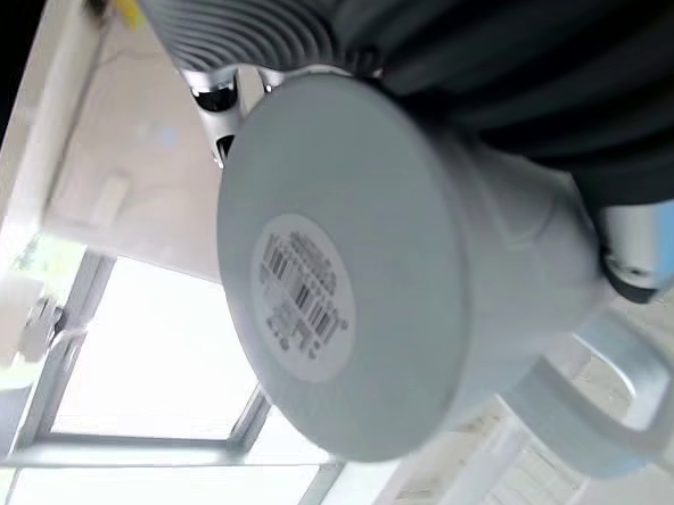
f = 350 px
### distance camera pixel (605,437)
7.8 centimetres

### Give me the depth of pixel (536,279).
6.7 centimetres

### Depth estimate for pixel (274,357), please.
9.1 centimetres

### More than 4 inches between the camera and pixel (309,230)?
no

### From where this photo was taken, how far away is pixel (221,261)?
10.5 centimetres

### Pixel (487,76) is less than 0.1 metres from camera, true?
yes

